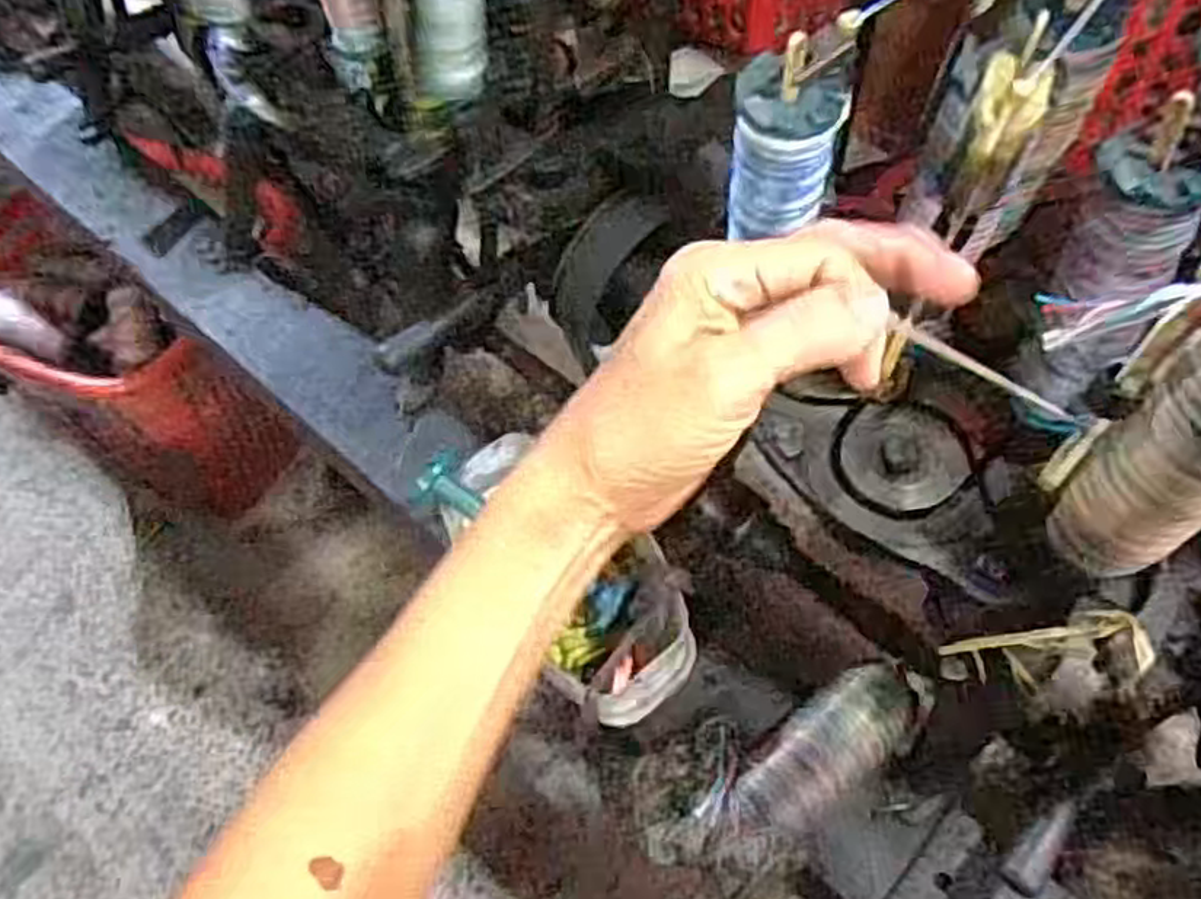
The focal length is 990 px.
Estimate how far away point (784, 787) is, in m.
0.57
